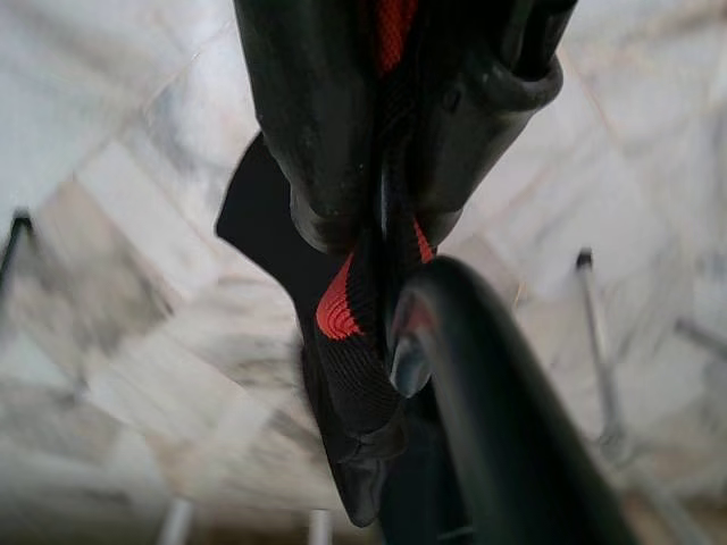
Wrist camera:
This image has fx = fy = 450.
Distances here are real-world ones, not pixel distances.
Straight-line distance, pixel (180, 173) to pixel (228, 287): 249 millimeters.
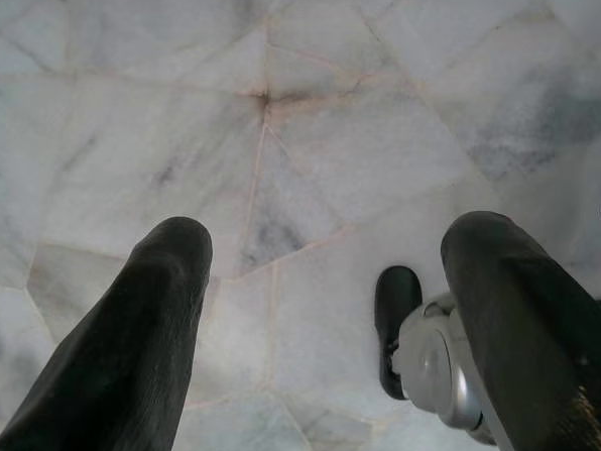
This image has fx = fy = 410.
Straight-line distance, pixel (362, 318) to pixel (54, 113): 635 millimeters.
